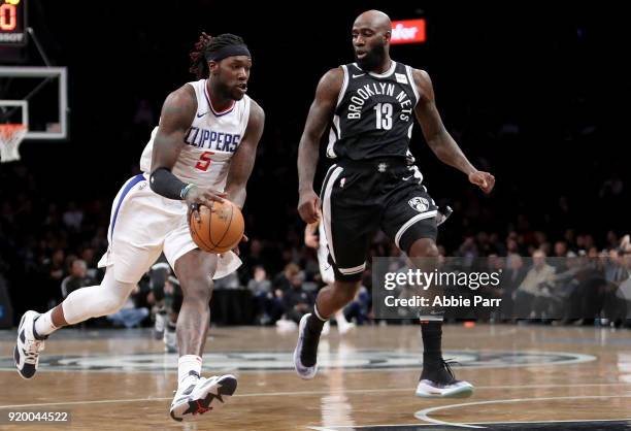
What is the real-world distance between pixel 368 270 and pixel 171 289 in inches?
275

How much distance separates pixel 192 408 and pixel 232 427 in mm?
468

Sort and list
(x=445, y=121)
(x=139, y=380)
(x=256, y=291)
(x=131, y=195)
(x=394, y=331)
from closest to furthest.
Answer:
1. (x=131, y=195)
2. (x=139, y=380)
3. (x=394, y=331)
4. (x=256, y=291)
5. (x=445, y=121)

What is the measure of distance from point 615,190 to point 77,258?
9.63 m

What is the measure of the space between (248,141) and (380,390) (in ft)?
7.03

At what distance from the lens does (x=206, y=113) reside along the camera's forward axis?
6555mm

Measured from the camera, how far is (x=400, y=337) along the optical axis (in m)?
15.1

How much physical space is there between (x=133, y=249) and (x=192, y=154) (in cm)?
65

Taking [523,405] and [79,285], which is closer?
[523,405]

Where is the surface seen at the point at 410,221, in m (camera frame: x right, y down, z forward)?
(0.56, 0.03, 6.95)

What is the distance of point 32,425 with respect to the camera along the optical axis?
240 inches

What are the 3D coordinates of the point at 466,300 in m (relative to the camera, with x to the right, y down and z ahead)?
(2.39, 1.34, 18.61)

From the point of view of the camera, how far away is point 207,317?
20.8 feet

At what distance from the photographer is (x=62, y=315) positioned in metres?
7.23

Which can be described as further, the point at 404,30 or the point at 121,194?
the point at 404,30

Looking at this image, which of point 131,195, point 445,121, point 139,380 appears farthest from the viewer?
point 445,121

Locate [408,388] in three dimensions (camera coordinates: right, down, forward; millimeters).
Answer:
(639, 1183, 8070)

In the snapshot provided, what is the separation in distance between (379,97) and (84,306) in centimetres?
218

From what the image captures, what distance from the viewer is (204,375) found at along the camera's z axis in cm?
910

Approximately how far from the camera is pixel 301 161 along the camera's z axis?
7.14 metres

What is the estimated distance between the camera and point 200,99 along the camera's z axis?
6.55 m

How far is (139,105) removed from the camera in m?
24.5
